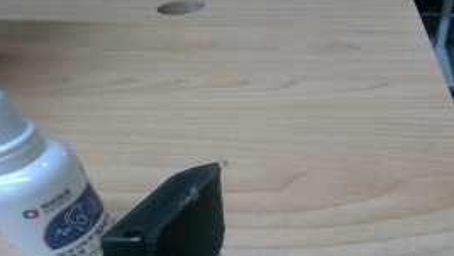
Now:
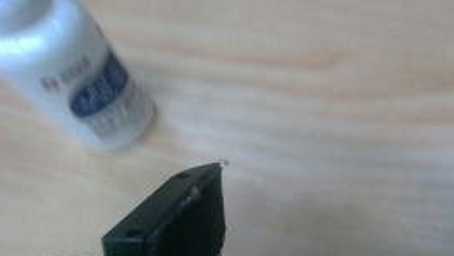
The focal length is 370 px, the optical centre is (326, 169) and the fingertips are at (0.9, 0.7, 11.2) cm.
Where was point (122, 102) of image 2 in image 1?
[95, 232]
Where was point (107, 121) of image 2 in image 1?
[79, 251]
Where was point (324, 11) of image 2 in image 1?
[276, 146]
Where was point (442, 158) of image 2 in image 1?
[396, 249]
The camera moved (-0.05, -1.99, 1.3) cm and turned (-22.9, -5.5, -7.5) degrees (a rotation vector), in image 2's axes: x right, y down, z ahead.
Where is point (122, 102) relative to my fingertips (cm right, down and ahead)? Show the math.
Match in image 1: (95, 232)
Lens distortion: small
With the camera's turn undone = (95, 232) rotated by (22.9, 5.5, 7.5) degrees = (140, 55)
Disparity in y = 55 - 102 = -47 px
Pixels from centre = 55 - 169 = -114 px
Depth = (focal length * move down - pixels from centre * move ahead) / disparity = (370 * (-1.99) - (-114) * 1.3) / (-47) = (-736.3 - (-148.2)) / (-47) = -588.1 / (-47) = 12.5 cm
Right of the camera = (x - centre x) * depth / focal length = (122 - 326) * 12.5 / 370 = -6.9 cm
Down from the camera = (y - centre y) * depth / focal length = (102 - 169) * 12.5 / 370 = -2.3 cm
Offset = (right, down, depth) - fingertips = (-6.9, -2.3, 12.5) - (0.9, 0.7, 11.2) = (-7.8, -3.0, 1.3) cm
Between the fingers? no
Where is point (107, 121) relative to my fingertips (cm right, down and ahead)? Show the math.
Match in image 1: (79, 251)
Lens distortion: small
With the camera's turn undone = (79, 251) rotated by (22.9, 5.5, 7.5) degrees = (127, 72)
Disparity in y = 72 - 121 = -49 px
Pixels from centre = 72 - 169 = -97 px
Depth = (focal length * move down - pixels from centre * move ahead) / disparity = (370 * (-1.99) - (-97) * 1.3) / (-49) = (-736.3 - (-126.1)) / (-49) = -610.2 / (-49) = 12.5 cm
Right of the camera = (x - centre x) * depth / focal length = (107 - 326) * 12.5 / 370 = -7.4 cm
Down from the camera = (y - centre y) * depth / focal length = (121 - 169) * 12.5 / 370 = -1.6 cm
Offset = (right, down, depth) - fingertips = (-7.4, -1.6, 12.5) - (0.9, 0.7, 11.2) = (-8.3, -2.3, 1.3) cm
Between the fingers? no
